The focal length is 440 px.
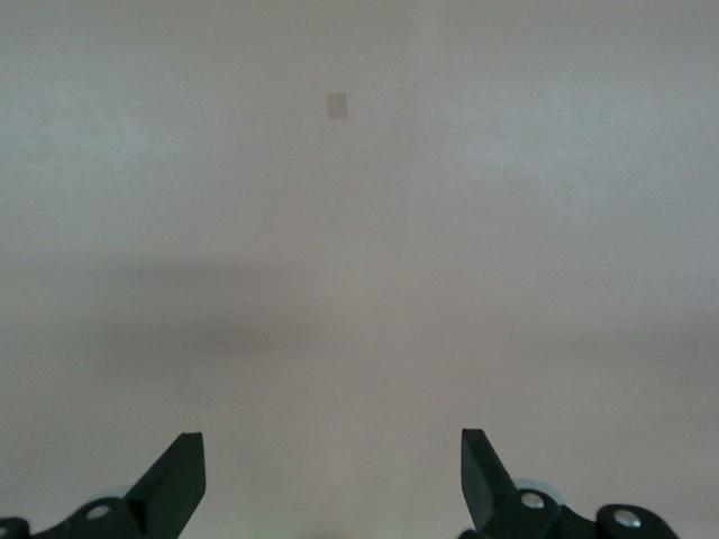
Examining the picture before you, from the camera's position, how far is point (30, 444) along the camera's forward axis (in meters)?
0.618

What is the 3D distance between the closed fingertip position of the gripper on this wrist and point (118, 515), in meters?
0.078

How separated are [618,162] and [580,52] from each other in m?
0.144

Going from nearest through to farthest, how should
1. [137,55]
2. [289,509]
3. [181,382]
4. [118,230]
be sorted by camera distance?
[137,55] → [118,230] → [181,382] → [289,509]

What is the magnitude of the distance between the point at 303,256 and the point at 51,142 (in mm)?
346

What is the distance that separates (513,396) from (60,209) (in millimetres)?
659

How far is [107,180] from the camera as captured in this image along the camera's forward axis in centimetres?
55.1

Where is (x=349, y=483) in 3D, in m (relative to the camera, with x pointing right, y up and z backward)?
(-0.019, -0.307, -0.636)

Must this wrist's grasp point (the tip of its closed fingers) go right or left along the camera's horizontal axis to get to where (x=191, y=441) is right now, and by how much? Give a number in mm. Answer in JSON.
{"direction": "left", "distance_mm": 50}

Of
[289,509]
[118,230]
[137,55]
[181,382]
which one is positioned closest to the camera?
[137,55]

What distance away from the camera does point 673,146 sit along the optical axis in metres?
0.547

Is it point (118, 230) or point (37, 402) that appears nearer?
point (118, 230)

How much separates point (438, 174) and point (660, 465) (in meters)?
0.537

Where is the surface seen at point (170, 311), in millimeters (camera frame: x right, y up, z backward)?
(-260, -50, -585)

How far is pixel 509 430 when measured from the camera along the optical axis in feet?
2.041

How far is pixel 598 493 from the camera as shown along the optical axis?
64.2cm

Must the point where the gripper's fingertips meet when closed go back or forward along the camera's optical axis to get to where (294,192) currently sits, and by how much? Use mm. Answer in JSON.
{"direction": "forward", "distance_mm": 392}

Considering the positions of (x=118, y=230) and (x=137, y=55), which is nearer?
(x=137, y=55)

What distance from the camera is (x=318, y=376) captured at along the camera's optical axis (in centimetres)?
60.5

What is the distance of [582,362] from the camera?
1.978 feet

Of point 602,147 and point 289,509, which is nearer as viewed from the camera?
point 602,147

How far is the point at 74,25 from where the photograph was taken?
516mm

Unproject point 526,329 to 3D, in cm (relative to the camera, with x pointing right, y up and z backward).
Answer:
(22.3, -7.6, -59.4)

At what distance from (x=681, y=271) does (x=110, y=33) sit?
78.6 centimetres

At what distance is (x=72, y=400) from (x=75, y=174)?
0.313 metres

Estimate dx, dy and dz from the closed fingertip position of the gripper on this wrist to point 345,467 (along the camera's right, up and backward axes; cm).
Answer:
(-1.5, -21.9, -46.7)

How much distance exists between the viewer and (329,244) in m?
0.570
